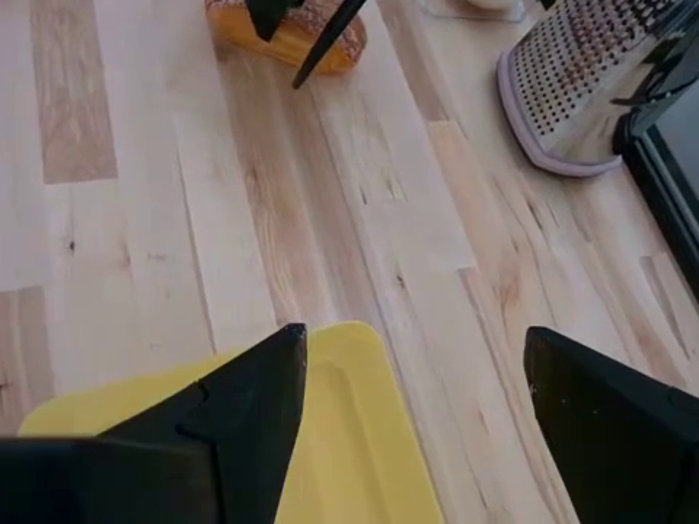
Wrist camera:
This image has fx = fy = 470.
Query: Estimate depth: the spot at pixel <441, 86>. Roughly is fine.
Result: That's 47 cm.
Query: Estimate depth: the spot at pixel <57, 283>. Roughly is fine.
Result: That's 31 cm.
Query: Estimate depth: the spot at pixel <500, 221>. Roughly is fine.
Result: That's 42 cm.
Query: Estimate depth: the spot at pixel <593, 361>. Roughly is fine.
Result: That's 8 cm.
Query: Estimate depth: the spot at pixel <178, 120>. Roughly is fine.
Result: That's 38 cm.
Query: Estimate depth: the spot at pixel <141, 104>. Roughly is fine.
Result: That's 38 cm.
